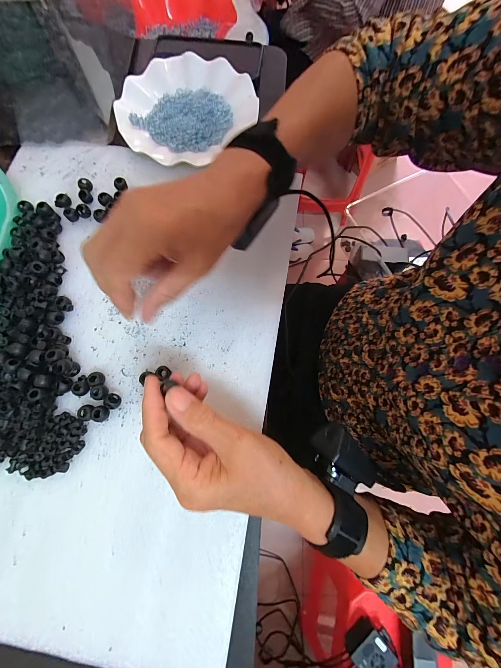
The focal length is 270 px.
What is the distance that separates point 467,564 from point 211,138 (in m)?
0.524

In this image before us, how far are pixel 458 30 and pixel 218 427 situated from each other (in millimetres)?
346

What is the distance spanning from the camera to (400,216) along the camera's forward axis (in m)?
0.815

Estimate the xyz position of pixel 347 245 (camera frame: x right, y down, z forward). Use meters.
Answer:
(0.292, -0.267, 0.803)

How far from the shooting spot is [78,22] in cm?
38.5

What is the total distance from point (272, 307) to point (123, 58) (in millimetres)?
433

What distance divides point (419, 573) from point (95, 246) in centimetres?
36.1

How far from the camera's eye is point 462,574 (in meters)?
0.222

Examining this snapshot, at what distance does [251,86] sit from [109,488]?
0.519 metres

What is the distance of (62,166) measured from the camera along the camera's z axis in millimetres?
351

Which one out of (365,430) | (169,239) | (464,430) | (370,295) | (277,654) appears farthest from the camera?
(277,654)

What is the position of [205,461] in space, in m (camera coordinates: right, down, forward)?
(-0.031, 0.088, 0.183)

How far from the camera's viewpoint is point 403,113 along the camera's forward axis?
241 mm

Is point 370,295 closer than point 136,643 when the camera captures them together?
No

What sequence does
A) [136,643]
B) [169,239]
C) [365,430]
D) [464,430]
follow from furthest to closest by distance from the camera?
[365,430]
[136,643]
[464,430]
[169,239]

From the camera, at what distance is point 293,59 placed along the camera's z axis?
0.747 meters

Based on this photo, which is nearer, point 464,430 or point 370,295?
point 464,430

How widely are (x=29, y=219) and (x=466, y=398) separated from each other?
47.8 cm

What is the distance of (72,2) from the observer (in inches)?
15.76

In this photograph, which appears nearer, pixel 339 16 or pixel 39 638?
pixel 39 638

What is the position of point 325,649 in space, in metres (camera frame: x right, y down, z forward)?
(0.223, 0.946, 0.797)

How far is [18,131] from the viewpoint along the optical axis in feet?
1.173

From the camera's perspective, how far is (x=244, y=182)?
0.199 meters
